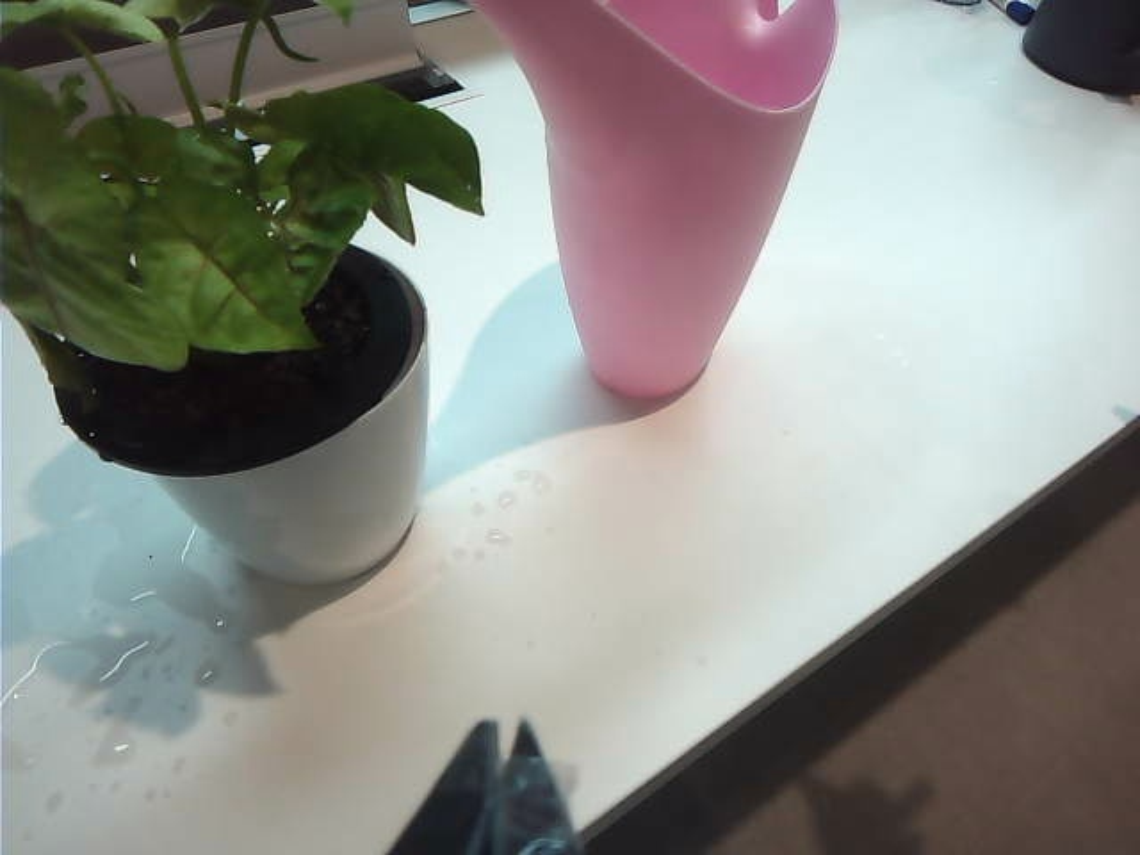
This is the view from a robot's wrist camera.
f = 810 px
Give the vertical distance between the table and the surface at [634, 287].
It's 0.098 meters up.

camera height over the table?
The camera is at 0.350 meters.

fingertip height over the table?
The drop is 0.253 meters.

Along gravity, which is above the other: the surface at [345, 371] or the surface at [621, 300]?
It's the surface at [345, 371].

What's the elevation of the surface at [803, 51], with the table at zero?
Its height is 0.182 meters.

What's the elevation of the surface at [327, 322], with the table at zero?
It's 0.123 meters up.

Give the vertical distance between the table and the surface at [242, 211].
Its height is 0.217 meters.

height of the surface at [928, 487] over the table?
Its height is 0.000 meters.

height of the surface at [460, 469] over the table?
Its height is 0.000 meters.

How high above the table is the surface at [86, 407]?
Its height is 0.135 meters.

